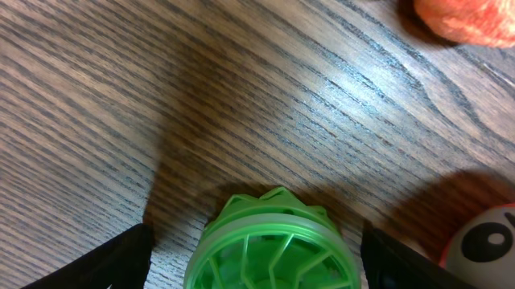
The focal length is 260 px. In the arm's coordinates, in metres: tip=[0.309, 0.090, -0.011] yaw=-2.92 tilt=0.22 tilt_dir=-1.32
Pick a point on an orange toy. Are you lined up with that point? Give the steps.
Orange toy: pixel (469, 21)
Spot straight below the gripper: (255, 237)
Gap right in the picture: about 0.048 m
Gap up in the picture: about 0.069 m
Picture right, in the arm's axes = (cos(yaw), sin(yaw)) = (cos(-2.92), sin(-2.92)) = (-0.976, -0.220)
Picture up, in the arm's axes = (-sin(yaw), cos(yaw)) = (0.220, -0.976)
Move = gap right * picture right + gap up * picture up = 0.048 * (-0.976, -0.220) + 0.069 * (0.220, -0.976) = (-0.032, -0.078) m
Target = tip + move = (0.309, 0.090) + (-0.032, -0.078) = (0.277, 0.012) m
Distance to move = sqrt((-0.032)^2 + (-0.078)^2) = 0.084 m
Lined up (within 0.02 m)? 0.084 >= 0.02, so no
